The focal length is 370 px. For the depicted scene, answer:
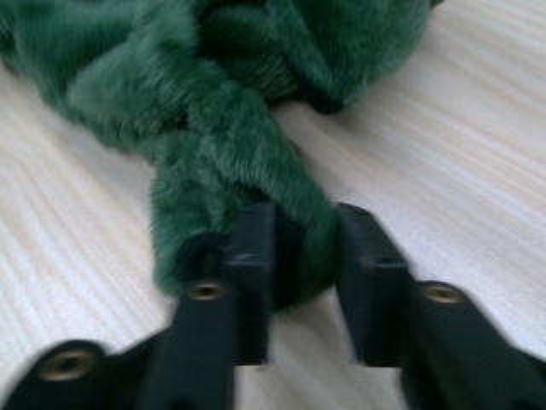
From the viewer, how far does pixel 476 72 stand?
162mm

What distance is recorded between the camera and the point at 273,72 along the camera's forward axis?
0.137 m

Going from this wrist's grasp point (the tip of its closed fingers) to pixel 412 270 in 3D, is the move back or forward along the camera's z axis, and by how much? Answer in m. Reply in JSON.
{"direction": "back", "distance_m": 0.041}

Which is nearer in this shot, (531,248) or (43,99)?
(531,248)

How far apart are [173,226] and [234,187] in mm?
21

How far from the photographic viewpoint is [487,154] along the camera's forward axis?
14.4 centimetres

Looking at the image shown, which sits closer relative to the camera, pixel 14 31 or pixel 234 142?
pixel 234 142

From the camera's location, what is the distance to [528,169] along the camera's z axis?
0.459ft

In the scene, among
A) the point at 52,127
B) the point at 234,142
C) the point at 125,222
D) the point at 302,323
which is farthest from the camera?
the point at 52,127

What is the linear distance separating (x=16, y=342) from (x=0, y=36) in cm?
12.9

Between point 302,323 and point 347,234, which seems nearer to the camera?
point 347,234

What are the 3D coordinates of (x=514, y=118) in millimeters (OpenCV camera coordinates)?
(97, -35, 150)

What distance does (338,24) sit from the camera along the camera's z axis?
0.112 meters

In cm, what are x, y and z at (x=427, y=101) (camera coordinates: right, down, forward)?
(6.5, -4.4, 15.7)

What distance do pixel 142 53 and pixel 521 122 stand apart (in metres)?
0.145

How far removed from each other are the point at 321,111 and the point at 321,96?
0.071 feet

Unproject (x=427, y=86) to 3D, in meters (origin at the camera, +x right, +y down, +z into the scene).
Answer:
(0.067, -0.051, 0.161)

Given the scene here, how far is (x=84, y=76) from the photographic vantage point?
129 mm

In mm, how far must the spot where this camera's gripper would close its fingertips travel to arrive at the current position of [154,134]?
55

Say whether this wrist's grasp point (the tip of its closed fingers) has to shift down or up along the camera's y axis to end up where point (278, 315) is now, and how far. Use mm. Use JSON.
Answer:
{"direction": "down", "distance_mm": 30}

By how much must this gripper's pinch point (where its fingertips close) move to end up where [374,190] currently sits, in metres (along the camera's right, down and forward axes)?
(0.032, -0.012, 0.029)

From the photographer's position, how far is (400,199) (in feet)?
0.457

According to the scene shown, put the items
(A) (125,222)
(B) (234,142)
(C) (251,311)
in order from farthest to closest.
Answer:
(A) (125,222)
(B) (234,142)
(C) (251,311)

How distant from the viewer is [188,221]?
4.09 inches

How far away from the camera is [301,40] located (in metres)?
0.121

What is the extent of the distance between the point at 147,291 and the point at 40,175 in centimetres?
7.6
